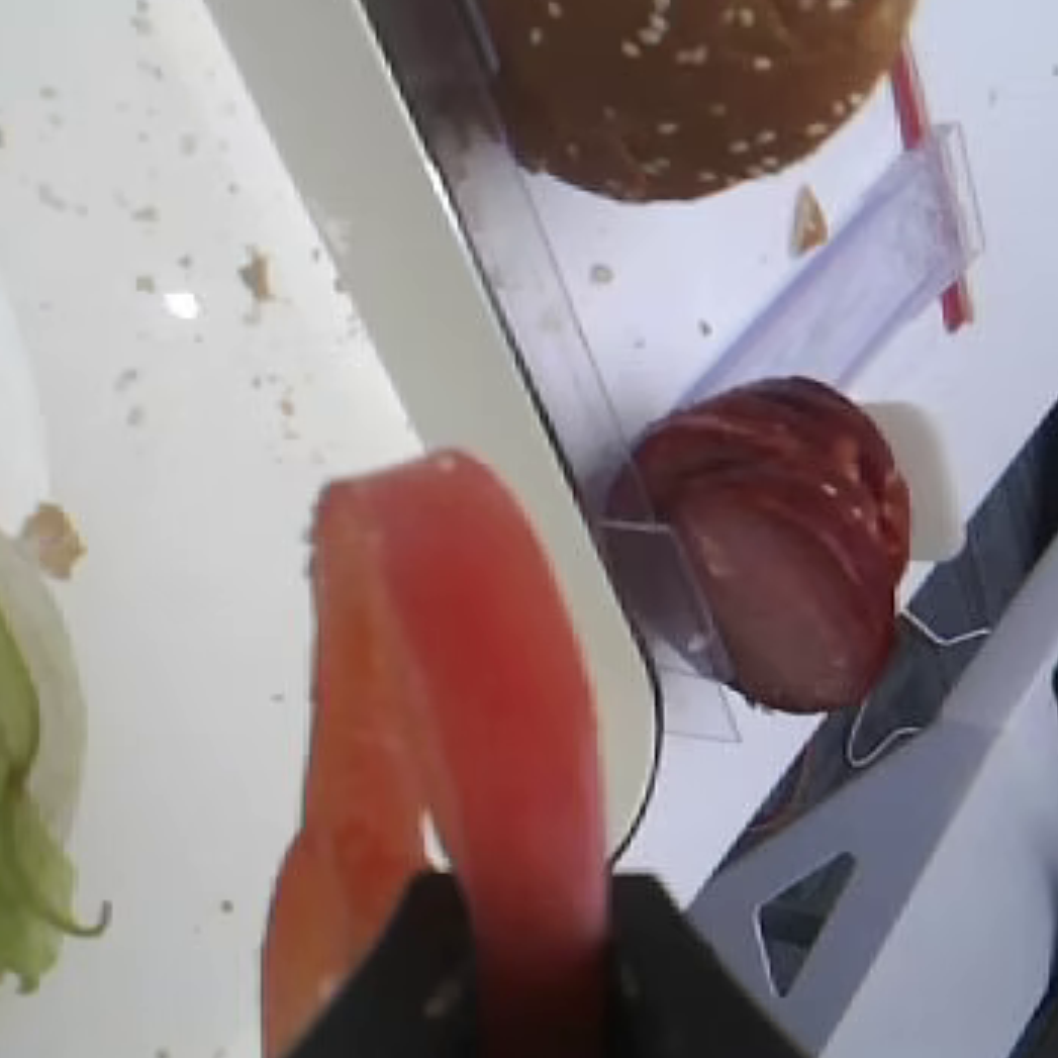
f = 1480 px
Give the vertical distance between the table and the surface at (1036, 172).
about 0.0 centimeters
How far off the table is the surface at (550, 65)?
about 3.2 centimeters
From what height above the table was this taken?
about 18.8 centimeters
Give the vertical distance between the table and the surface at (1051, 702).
about 2.0 centimeters
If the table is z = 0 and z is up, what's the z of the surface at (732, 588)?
about 3.1 centimeters
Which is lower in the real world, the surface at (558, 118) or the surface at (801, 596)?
the surface at (558, 118)
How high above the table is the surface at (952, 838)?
about 0.0 centimeters
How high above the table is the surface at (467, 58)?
about 1.7 centimeters
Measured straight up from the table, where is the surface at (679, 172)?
about 4.3 centimeters
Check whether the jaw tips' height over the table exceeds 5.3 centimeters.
yes
